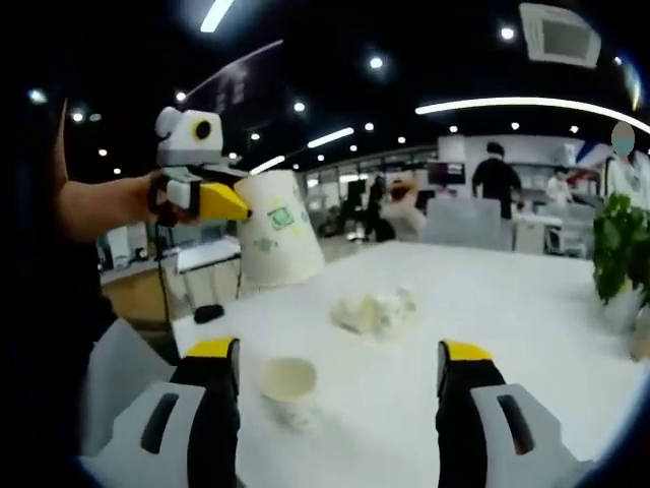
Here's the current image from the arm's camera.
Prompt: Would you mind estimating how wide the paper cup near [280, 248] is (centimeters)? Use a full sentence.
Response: The width across the paper cup near [280, 248] works out to 5.7 cm.

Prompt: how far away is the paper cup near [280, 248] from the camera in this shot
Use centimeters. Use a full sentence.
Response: The depth of the paper cup near [280, 248] is 15.0 cm.

